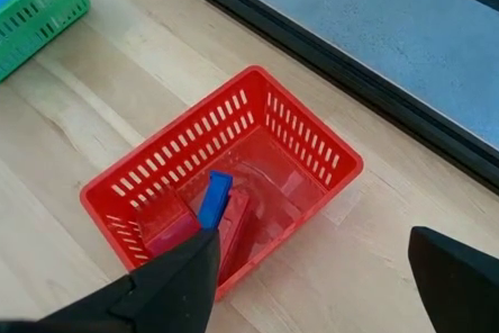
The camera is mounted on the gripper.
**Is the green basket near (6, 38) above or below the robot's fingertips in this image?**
above

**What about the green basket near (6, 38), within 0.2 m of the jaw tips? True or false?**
false

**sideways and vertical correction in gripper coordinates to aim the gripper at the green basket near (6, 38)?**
10.1 in left, then 2.4 in up

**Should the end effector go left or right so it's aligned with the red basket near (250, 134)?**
left

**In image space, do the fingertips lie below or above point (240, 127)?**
below

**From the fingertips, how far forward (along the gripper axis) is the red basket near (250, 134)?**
8.0 in

